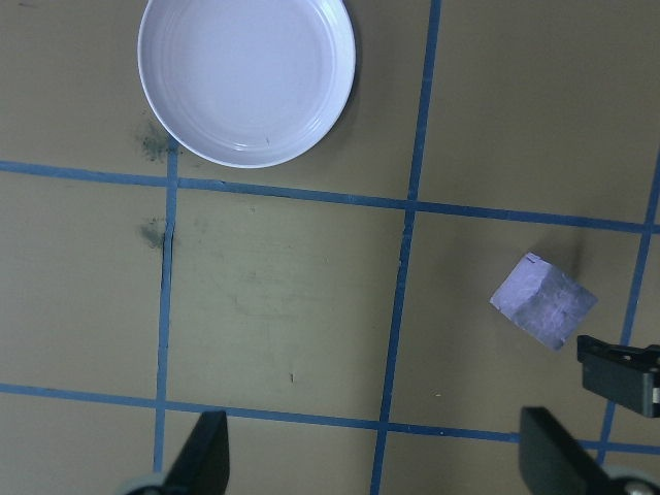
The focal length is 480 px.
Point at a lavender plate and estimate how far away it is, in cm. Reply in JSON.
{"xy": [248, 80], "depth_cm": 45.8}
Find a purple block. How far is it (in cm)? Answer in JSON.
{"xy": [542, 299], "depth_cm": 43.1}
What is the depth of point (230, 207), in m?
0.481
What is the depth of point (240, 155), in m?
0.458
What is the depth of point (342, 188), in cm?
47.7
